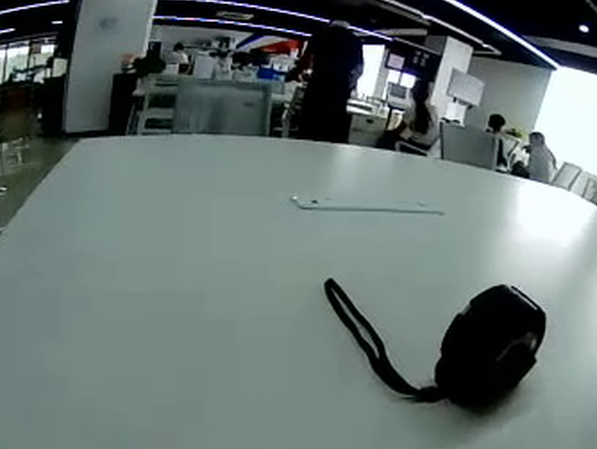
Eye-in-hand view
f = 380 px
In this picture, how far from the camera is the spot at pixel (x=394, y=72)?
Approximately 12.7 ft.

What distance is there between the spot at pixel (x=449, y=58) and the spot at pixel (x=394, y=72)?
About 10.7 ft apart.

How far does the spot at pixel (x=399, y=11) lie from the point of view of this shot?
The camera is 19.5 ft from the spot at pixel (x=399, y=11).

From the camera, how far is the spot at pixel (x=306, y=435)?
The camera is 0.7 ft from the spot at pixel (x=306, y=435).

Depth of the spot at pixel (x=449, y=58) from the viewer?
Estimated at 20.5 ft.

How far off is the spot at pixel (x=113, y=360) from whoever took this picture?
Around 0.8 ft.

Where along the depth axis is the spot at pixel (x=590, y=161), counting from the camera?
14.2 ft, roughly.

